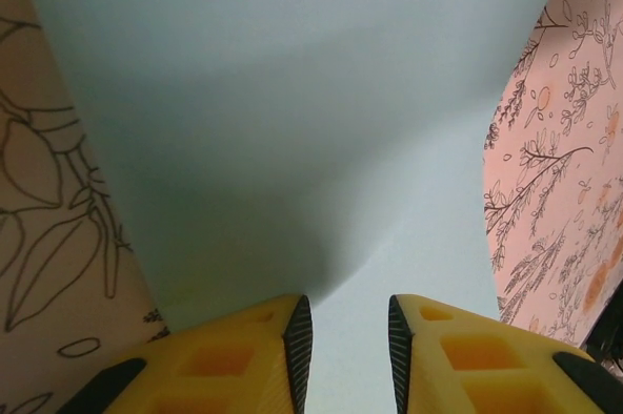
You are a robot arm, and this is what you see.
The paper @ (286, 77) within 4 cm of the fingers' ends? (yes/no)
=> No.
